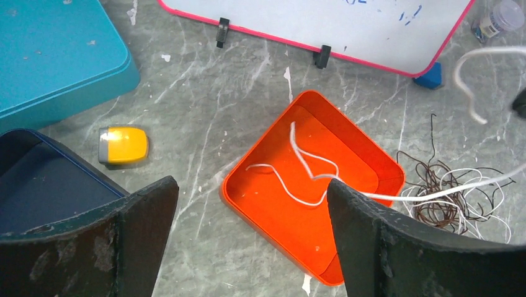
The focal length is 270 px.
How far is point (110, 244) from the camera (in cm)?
8.2
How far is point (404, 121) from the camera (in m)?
0.447
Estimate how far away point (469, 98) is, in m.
0.495
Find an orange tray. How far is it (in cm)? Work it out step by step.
Position in the image: (293, 224)
Opposite edges: (272, 243), (367, 135)
Apparent span = √((367 − 272)² + (243 − 135)²) = 144 px
Actual span ≈ 19.0 cm
Distance from the camera = focal length × actual span ÷ apparent span = 270 × 19.0 ÷ 144 = 35.6 cm
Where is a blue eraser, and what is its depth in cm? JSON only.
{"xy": [430, 80], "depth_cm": 45.4}
